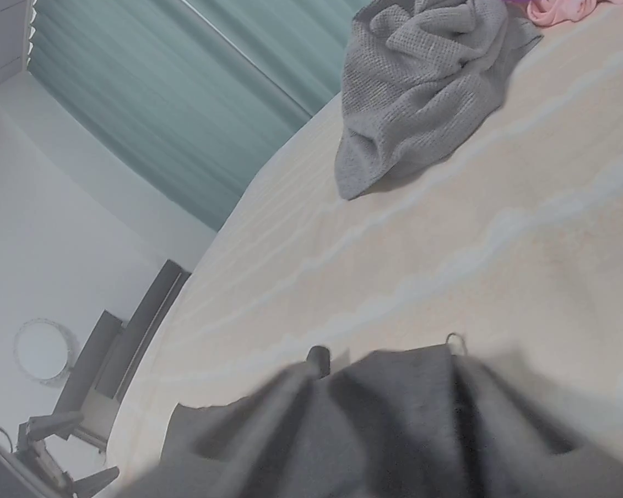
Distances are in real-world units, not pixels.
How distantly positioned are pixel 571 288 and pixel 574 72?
0.501 feet

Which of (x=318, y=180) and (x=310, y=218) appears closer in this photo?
(x=310, y=218)

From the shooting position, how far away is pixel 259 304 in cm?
31.5

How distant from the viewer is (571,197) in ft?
0.28

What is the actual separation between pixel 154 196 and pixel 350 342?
2.84 meters

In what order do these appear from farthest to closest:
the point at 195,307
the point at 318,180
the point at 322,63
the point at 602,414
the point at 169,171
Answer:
the point at 169,171 → the point at 322,63 → the point at 195,307 → the point at 318,180 → the point at 602,414

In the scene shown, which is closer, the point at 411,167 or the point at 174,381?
the point at 411,167

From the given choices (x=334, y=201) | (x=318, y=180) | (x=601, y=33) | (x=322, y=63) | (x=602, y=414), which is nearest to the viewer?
(x=602, y=414)

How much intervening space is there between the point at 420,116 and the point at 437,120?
0.01 metres

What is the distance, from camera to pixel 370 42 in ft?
0.60

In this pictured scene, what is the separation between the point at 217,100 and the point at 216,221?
1.23 metres

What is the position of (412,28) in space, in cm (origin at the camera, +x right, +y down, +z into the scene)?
(6.2, -15.0, 15.1)

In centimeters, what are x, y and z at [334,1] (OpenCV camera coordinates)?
(5.0, -114.1, 104.3)

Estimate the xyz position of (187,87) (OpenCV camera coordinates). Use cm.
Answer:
(-84.3, -99.8, 163.9)

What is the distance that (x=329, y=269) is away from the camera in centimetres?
22.9

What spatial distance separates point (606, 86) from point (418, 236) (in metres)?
0.14

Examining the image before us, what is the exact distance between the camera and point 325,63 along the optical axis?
4.237 feet

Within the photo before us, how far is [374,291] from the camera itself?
0.17 m

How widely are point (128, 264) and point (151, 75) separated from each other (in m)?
1.54

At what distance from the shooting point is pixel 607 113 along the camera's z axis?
8.1 cm

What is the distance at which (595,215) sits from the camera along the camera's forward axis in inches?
2.89

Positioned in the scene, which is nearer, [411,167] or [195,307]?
[411,167]

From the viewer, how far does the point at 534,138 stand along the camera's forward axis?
11.8cm
